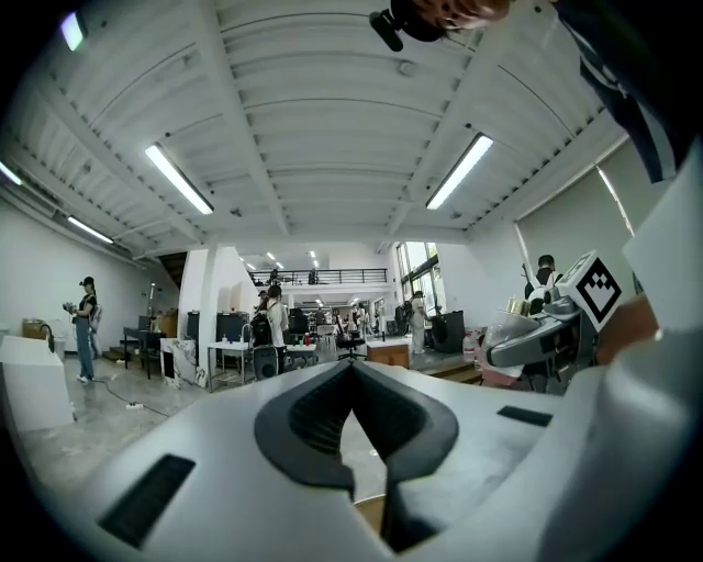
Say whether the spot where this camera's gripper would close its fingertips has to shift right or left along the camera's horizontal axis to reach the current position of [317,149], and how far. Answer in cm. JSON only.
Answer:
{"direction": "left", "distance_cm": 35.1}

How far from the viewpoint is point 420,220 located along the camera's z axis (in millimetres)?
2994

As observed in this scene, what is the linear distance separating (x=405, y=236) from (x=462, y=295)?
7.241 ft

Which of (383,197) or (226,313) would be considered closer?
(383,197)

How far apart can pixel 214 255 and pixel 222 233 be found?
479 mm

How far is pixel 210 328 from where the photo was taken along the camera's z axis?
95.83 inches

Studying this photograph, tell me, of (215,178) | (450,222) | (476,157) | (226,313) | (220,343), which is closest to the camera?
(476,157)

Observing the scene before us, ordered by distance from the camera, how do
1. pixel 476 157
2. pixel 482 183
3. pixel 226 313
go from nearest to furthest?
pixel 476 157 < pixel 482 183 < pixel 226 313

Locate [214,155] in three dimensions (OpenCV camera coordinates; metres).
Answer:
(-1.528, -1.416, 1.295)

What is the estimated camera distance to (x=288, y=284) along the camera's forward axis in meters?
5.809

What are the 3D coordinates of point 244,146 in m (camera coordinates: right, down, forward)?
(-1.014, -1.291, 1.181)

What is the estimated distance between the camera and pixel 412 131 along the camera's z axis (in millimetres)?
1295

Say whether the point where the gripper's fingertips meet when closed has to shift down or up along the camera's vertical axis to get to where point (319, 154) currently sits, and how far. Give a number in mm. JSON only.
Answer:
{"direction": "up", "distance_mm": 1459}

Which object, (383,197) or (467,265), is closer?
(383,197)

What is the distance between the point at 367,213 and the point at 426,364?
2979 mm

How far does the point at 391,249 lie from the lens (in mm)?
6030

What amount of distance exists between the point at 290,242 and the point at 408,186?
2.188m

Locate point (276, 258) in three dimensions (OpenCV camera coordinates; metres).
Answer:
(-2.571, -0.745, 5.523)

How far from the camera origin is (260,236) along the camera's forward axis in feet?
9.357

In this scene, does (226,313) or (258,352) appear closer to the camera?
(258,352)

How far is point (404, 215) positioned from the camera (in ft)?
8.153

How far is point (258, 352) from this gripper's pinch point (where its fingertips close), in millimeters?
2064

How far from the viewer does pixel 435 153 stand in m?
1.460

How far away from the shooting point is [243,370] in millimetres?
2024

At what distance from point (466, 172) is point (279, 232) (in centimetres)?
300.2

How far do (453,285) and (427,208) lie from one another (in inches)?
112.83

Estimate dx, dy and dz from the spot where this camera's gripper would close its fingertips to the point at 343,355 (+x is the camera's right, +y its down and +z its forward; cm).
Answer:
(-14.2, 159.3, 330.4)
